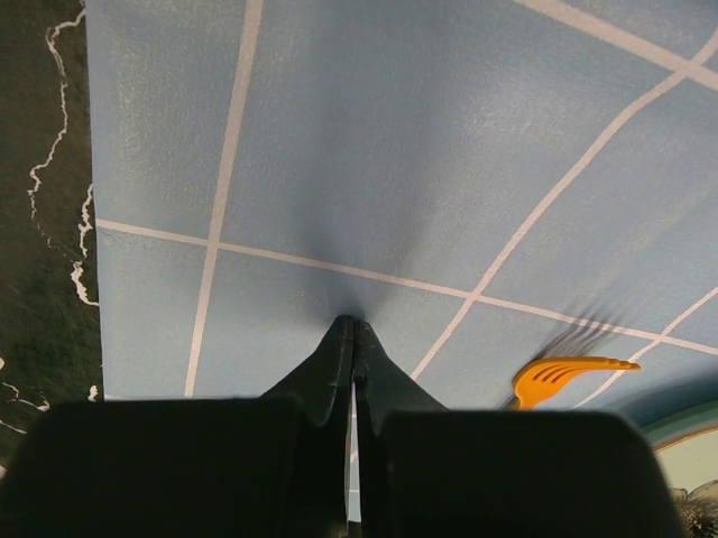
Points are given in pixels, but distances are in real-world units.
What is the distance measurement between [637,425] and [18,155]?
258 millimetres

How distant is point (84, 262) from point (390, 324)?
95 millimetres

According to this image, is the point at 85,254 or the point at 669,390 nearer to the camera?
the point at 85,254

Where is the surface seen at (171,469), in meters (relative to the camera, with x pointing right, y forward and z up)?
(-0.013, 0.031, -0.014)

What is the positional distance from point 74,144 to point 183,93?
0.101 ft

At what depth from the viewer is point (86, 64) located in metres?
0.089

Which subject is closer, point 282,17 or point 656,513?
point 656,513

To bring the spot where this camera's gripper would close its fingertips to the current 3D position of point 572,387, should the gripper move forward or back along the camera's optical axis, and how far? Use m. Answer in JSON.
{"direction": "forward", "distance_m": 0.034}

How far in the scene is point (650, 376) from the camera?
0.181 m

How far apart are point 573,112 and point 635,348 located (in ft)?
0.360

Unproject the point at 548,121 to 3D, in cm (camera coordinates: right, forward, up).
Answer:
(4.4, 10.1, 3.5)

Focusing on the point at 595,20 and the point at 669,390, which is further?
the point at 669,390

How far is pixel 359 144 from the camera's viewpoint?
10.3 cm

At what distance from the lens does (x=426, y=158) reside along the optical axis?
106 millimetres

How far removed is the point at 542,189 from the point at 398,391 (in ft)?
0.221

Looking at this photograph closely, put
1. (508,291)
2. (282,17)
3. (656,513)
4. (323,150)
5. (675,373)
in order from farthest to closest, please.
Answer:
1. (675,373)
2. (508,291)
3. (323,150)
4. (282,17)
5. (656,513)

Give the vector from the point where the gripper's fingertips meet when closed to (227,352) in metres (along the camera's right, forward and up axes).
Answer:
(-0.045, 0.005, -0.009)

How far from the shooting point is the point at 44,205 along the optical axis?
0.364ft

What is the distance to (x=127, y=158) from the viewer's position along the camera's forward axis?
0.102m

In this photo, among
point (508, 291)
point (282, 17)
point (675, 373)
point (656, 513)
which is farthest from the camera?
point (675, 373)

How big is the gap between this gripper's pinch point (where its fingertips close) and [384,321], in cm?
1.1

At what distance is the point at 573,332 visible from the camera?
0.515 ft

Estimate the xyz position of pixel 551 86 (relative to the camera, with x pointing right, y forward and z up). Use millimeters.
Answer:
(42, 95, 41)

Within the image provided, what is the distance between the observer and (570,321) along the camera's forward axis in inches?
6.01

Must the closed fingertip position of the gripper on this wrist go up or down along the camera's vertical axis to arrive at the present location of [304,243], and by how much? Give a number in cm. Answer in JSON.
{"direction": "up", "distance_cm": 2.8}

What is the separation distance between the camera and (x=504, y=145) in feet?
0.344

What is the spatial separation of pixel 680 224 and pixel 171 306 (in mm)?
154
